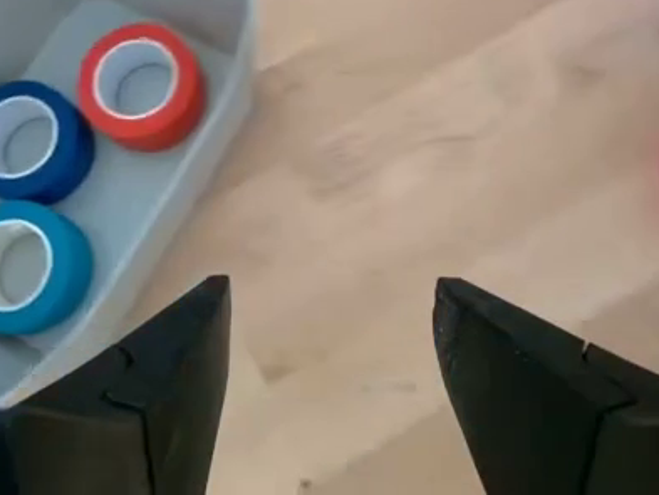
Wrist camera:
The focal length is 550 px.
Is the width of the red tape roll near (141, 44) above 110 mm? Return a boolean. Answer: False
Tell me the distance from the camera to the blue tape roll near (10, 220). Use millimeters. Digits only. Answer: 252
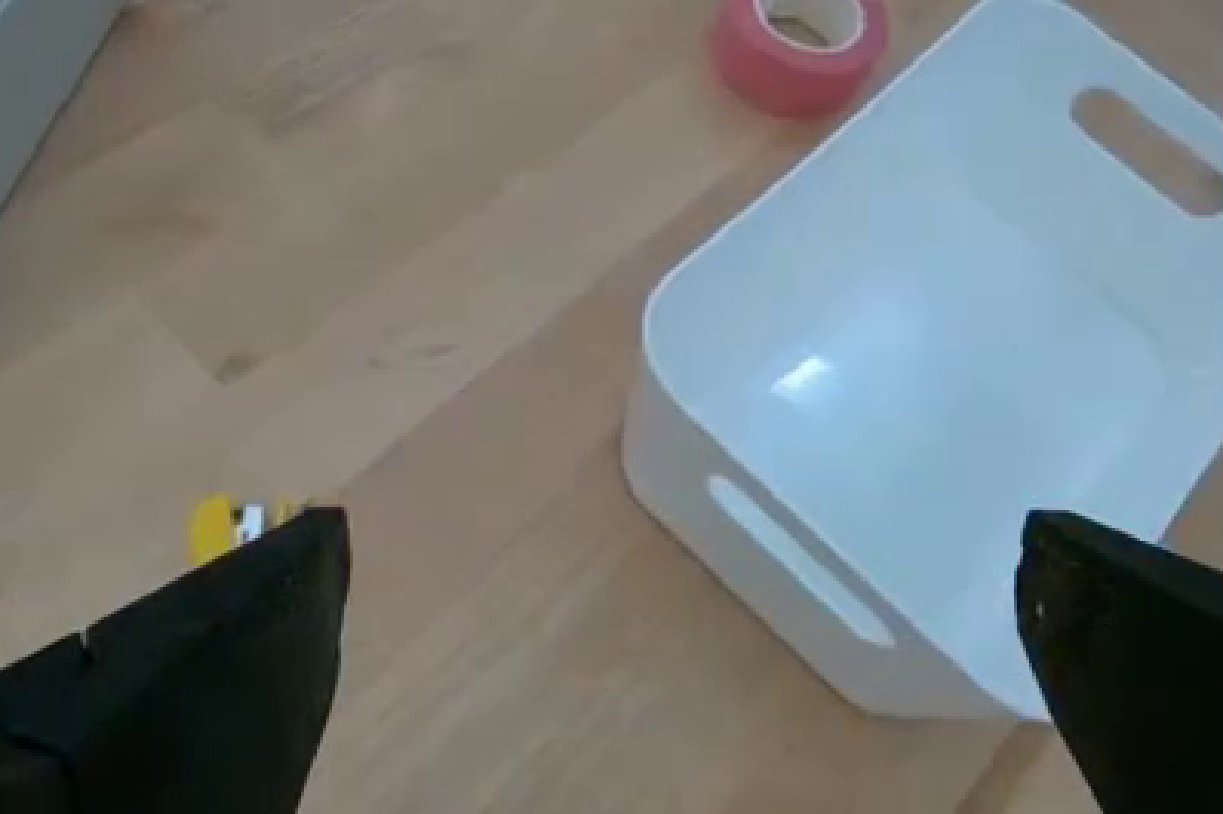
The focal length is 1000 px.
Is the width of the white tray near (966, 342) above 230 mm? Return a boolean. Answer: False
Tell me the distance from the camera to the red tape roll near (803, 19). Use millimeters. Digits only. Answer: 382
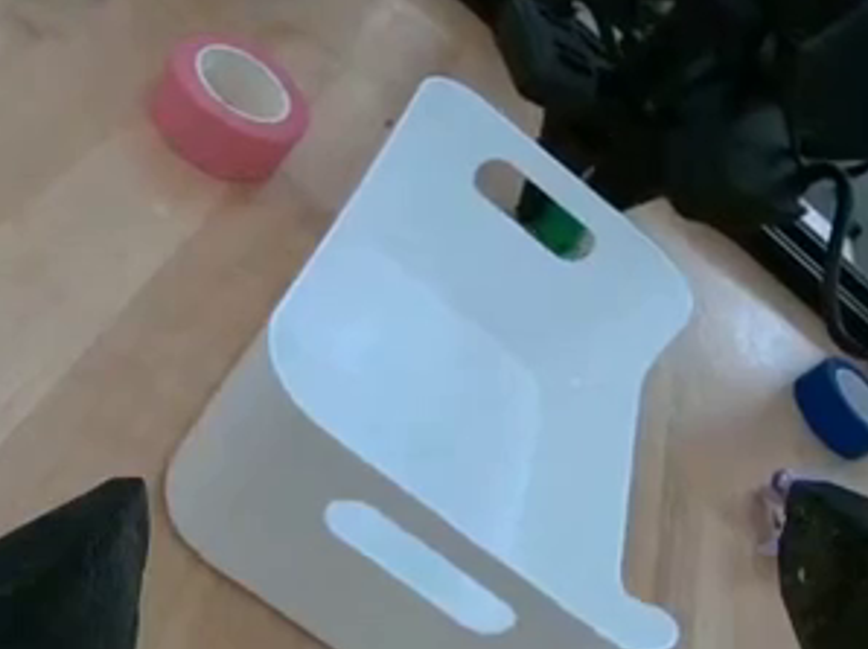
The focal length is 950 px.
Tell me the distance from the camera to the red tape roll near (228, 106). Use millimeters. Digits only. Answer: 367
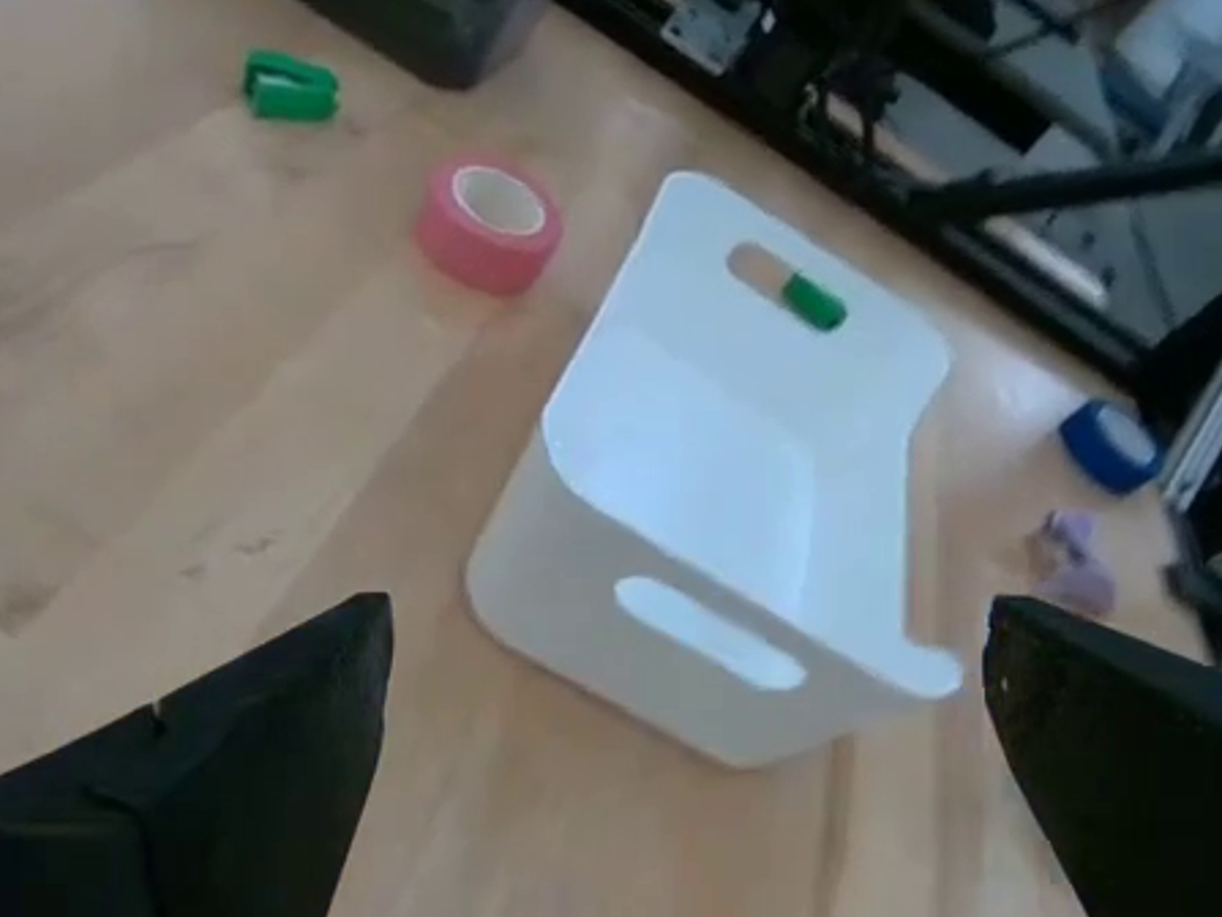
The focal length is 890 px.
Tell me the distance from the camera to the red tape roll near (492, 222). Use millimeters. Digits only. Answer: 389
